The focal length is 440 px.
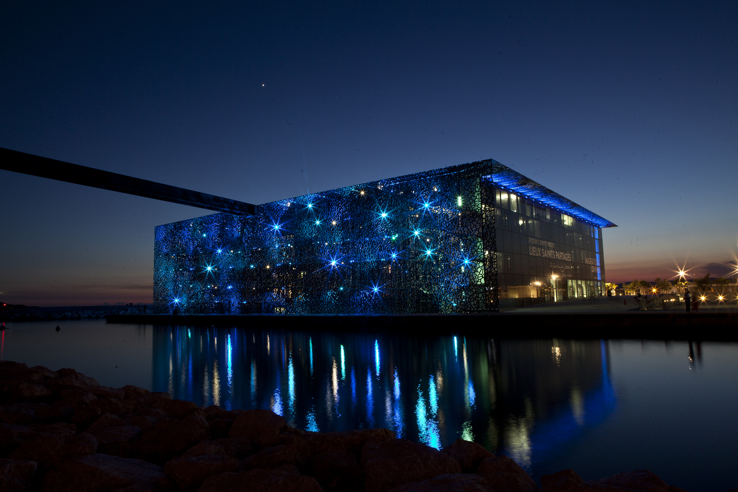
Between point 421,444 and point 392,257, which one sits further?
point 392,257

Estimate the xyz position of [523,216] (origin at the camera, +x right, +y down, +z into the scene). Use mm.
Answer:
(10320, -1967, 29250)

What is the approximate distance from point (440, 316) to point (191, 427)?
14749mm

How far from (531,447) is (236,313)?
28.4 metres

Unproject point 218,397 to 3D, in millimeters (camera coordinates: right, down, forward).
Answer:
(-2324, 2345, 6746)

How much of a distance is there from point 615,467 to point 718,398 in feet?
11.8

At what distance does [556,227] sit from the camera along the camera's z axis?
33844 millimetres

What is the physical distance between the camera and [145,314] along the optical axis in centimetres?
3312

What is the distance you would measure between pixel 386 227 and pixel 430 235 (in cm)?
274

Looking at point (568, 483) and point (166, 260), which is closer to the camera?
point (568, 483)

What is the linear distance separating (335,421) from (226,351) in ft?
28.1

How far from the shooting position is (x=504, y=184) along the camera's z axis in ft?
87.3

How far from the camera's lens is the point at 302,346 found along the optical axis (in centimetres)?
1357

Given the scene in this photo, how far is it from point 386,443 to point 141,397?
357cm

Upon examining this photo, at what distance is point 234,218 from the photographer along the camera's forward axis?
1228 inches

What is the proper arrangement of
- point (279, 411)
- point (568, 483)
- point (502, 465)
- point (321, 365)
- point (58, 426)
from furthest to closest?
point (321, 365), point (279, 411), point (58, 426), point (502, 465), point (568, 483)

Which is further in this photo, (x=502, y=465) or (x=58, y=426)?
(x=58, y=426)

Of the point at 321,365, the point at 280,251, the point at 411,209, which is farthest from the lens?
the point at 280,251

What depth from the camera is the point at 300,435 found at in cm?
398

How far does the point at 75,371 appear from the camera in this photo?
7.02 metres

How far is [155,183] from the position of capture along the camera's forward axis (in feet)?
57.6

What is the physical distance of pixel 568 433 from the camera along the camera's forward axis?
4.54m

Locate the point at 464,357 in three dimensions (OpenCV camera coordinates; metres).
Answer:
(2.28, 2.66, 10.45)
